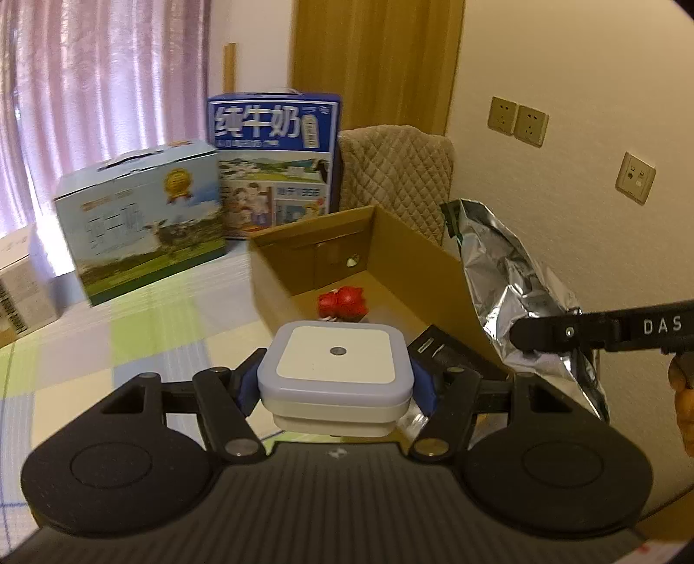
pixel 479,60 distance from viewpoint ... 670 mm
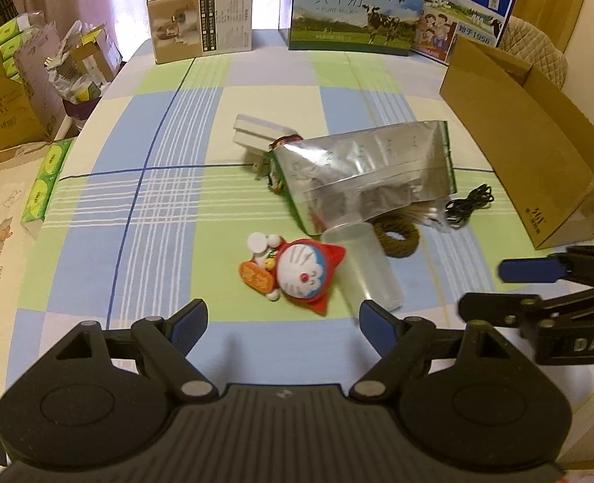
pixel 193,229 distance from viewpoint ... 261 mm
